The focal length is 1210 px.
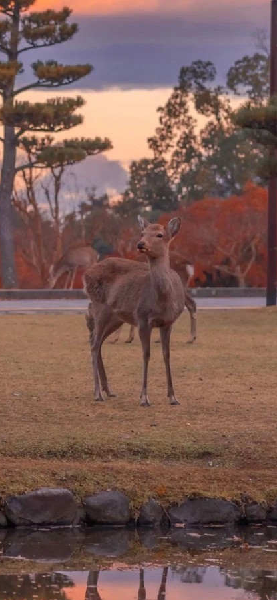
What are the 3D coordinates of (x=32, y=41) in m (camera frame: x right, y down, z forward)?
(-3.19, -7.82, 36.90)

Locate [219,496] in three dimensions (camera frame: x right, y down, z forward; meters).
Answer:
(0.52, 1.27, 7.79)

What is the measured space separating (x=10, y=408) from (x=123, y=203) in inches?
1548

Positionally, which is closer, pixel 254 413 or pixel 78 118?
pixel 254 413

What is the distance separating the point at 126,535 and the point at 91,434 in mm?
1634

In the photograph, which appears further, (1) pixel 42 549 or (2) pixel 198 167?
(2) pixel 198 167

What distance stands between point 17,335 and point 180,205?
90.9 feet

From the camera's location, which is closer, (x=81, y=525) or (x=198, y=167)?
(x=81, y=525)

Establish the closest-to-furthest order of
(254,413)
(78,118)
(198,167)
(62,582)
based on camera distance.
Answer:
(62,582) → (254,413) → (78,118) → (198,167)

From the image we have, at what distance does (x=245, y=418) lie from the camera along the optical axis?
9.92 m

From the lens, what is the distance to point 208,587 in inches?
254

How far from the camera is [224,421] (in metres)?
9.79

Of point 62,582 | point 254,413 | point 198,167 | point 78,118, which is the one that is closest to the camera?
point 62,582

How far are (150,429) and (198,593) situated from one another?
3.08 meters

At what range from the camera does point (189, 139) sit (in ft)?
168

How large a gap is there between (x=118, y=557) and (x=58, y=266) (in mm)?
28395

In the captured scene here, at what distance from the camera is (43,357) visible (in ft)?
49.4

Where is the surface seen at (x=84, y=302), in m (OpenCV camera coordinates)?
(-1.35, 0.06, 30.18)

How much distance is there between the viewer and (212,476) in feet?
26.6

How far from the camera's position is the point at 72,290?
32.5 m

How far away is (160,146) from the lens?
168 ft

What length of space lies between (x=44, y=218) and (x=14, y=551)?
3429 cm

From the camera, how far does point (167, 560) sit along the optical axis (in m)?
6.97
